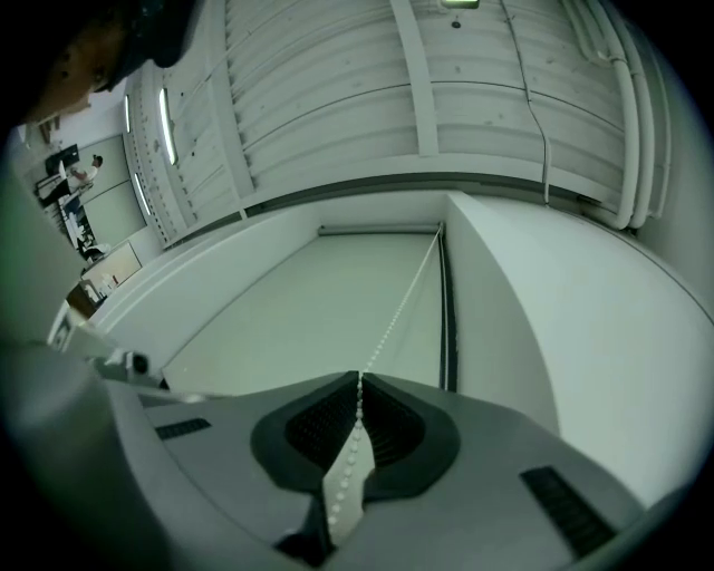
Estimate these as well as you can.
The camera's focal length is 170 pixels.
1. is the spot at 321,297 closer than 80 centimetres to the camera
Yep
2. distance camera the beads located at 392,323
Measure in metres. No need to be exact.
0.43 metres
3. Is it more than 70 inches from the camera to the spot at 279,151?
Nope
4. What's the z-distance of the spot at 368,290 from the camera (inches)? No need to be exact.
22 inches
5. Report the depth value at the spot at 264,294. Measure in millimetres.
626 millimetres
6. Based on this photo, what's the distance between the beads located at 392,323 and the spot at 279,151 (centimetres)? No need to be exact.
156 centimetres
